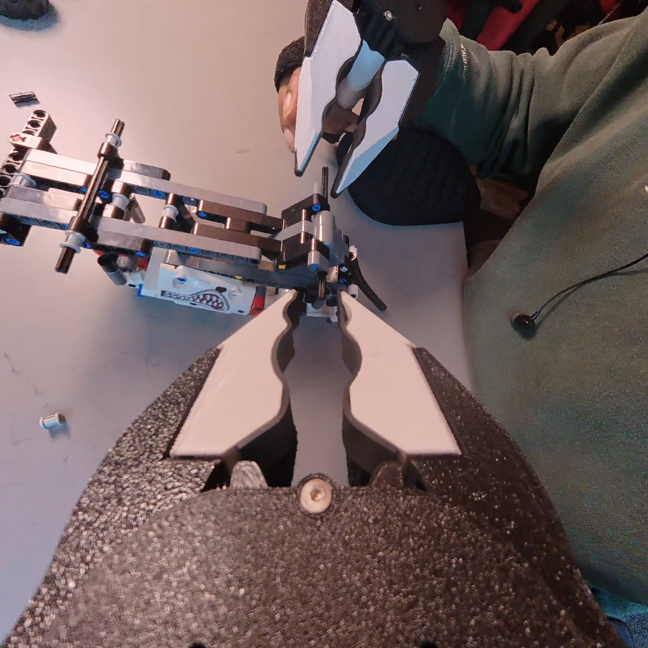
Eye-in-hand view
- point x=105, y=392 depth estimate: 17.0cm
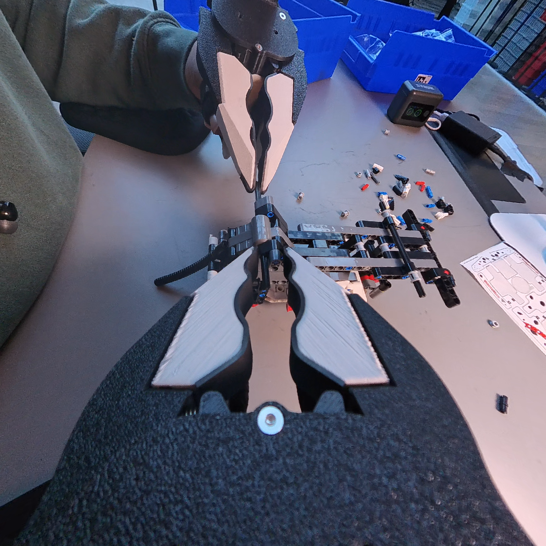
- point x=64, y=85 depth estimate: 26.7cm
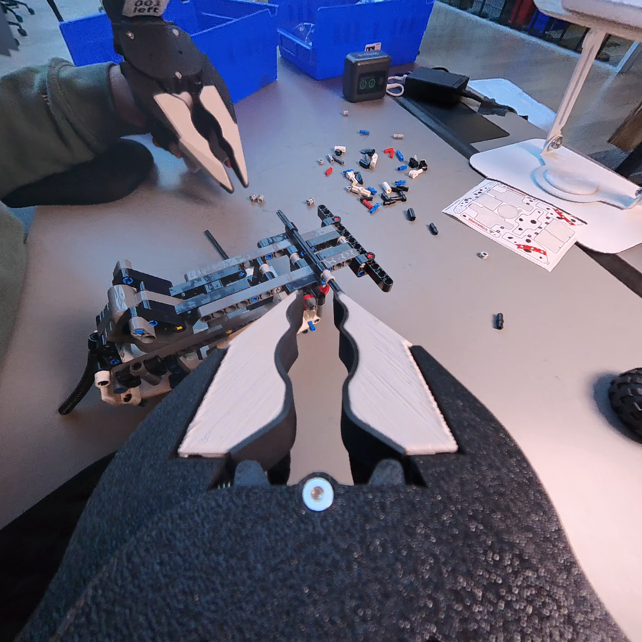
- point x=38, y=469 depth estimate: 18.1cm
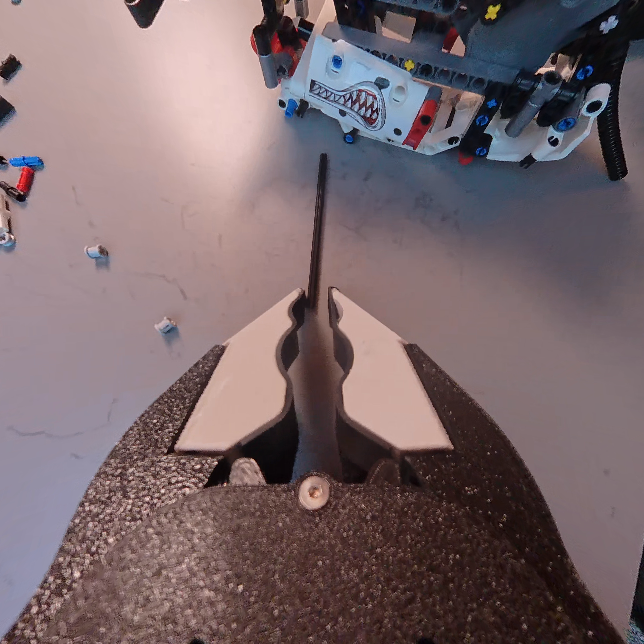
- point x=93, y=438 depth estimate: 14.6cm
